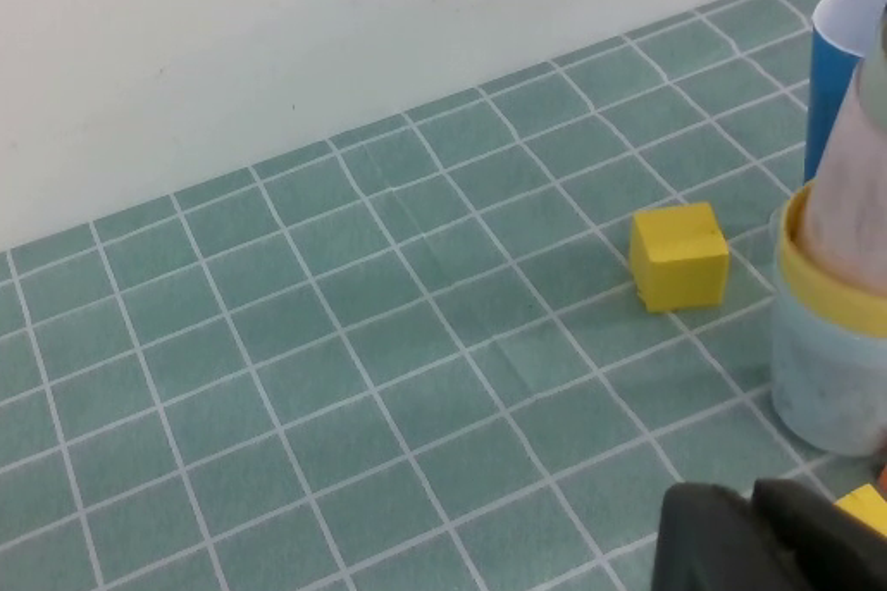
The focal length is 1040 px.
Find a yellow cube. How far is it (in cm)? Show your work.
Location: (677, 243)
Opposite edges: (673, 208), (684, 307)
Apparent size = sqrt((684 - 673)**2 + (307 - 208)**2) = 100 px
Actual size ~ 4.8 cm
Depth = focal length * actual size / apparent size = 1040 * 4.8 / 100 = 49.9 cm
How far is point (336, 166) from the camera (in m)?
0.621
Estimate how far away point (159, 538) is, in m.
0.464
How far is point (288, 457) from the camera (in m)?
0.483
